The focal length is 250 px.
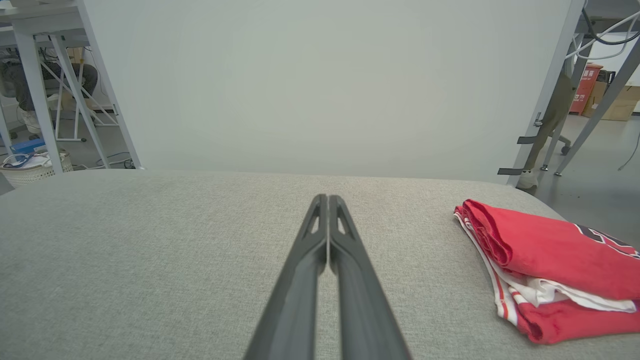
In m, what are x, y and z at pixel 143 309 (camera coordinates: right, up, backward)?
(-0.170, -0.128, -0.233)

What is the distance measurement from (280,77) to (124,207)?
18.09 inches

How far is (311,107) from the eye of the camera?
67.3cm

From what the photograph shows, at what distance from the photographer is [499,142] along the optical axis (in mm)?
653

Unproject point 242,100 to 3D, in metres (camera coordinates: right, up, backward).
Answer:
(-0.214, 0.220, -0.690)

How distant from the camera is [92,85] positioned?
239.3 cm

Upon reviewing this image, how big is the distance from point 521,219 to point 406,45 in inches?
18.01

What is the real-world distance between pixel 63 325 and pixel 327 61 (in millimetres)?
645

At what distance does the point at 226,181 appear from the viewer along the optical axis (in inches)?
18.50

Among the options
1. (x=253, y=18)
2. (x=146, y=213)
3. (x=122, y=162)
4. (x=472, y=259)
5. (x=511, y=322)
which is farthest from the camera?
(x=122, y=162)

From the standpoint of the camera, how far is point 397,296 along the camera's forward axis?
0.242m

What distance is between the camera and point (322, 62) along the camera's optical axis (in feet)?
2.021

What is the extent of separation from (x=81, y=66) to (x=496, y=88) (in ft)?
10.576

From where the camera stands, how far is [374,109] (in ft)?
2.147

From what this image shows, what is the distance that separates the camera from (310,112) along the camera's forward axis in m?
0.681

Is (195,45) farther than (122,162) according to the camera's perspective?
No
